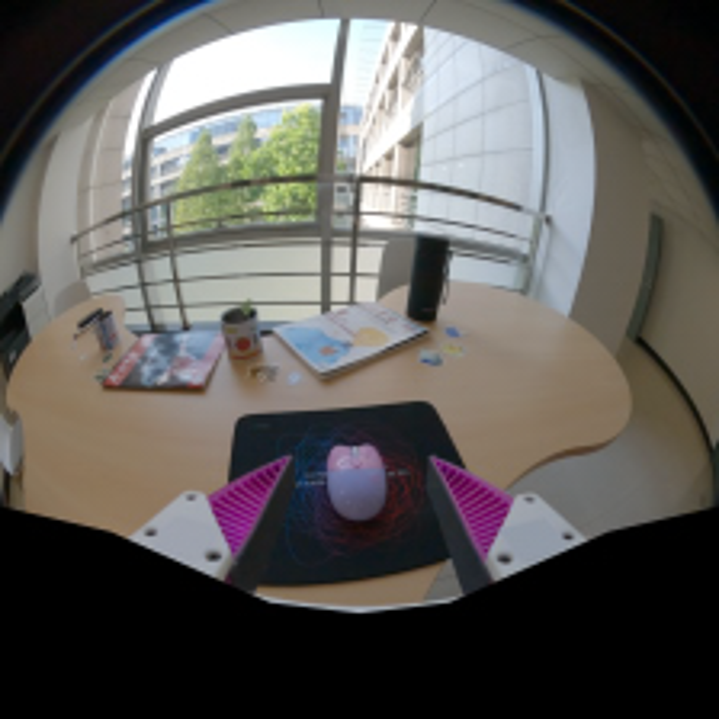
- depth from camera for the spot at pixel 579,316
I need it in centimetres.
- approximately 139.3 cm
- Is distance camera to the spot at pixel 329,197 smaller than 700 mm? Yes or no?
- no
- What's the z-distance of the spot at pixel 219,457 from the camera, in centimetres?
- approximately 32.1 cm
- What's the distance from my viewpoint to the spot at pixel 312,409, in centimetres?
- approximately 41.2 cm
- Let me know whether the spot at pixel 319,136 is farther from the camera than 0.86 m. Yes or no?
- yes
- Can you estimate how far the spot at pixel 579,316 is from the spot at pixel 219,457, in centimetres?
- approximately 198.1 cm
